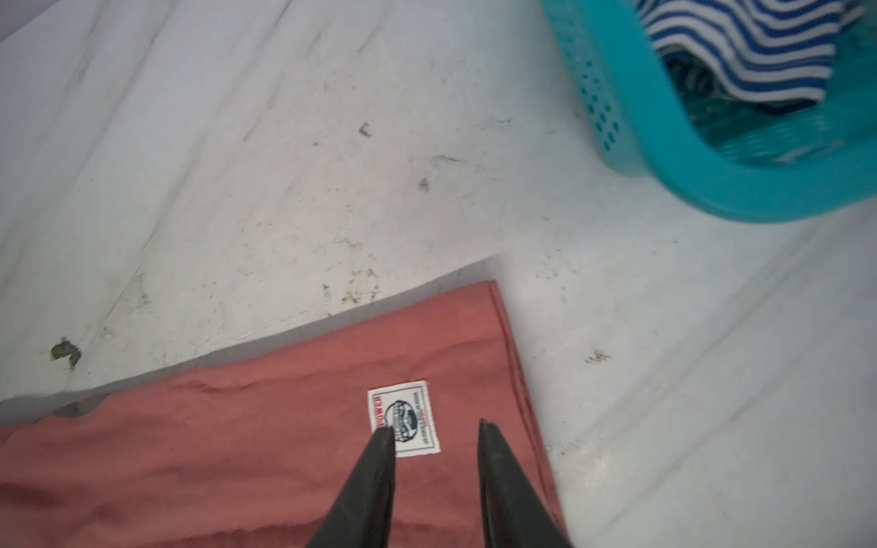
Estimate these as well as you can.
distance left right from fingers to the hem badge at pixel (412, 407)?
1.2 cm left.
what depth is the hem badge at pixel (412, 407) at
Around 19.4 cm.
